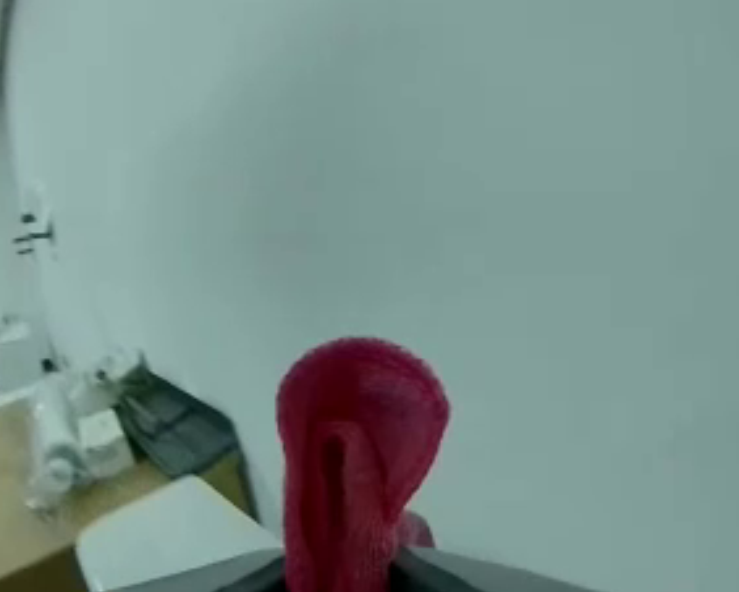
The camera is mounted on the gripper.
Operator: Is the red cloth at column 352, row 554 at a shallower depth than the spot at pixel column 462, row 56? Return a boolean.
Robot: True
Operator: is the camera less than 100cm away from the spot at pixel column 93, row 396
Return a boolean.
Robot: True
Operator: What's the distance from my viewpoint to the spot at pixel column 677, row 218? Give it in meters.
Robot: 0.145m.
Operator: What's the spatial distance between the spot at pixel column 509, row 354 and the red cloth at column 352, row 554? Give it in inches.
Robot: 6.1in.
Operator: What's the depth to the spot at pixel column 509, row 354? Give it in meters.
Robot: 0.209m.
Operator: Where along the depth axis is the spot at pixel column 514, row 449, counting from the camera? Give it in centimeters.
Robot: 21.4cm.
